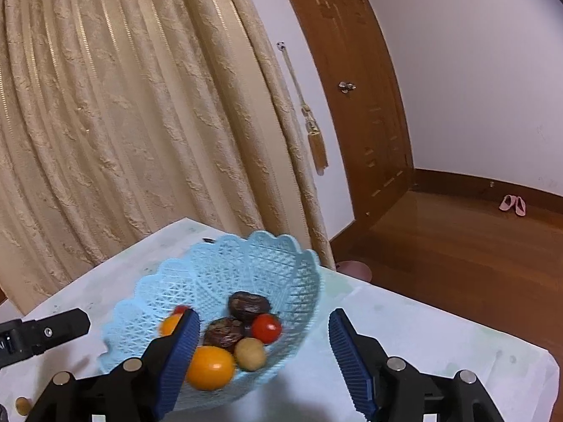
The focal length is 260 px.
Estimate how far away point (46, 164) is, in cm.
48.4
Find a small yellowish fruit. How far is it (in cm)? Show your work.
Position in the image: (249, 353)
Endpoints: (235, 359), (265, 349)
Size in pixels = √((265 − 235)² + (359 − 349)²) = 32 px
Actual size ≈ 2.5 cm
Distance = focal length × actual size ÷ size in pixels = 260 × 2.5 ÷ 32 = 20.3 cm
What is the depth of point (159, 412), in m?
0.064
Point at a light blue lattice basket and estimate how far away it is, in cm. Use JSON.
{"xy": [223, 264], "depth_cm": 30.5}
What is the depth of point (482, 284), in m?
0.967
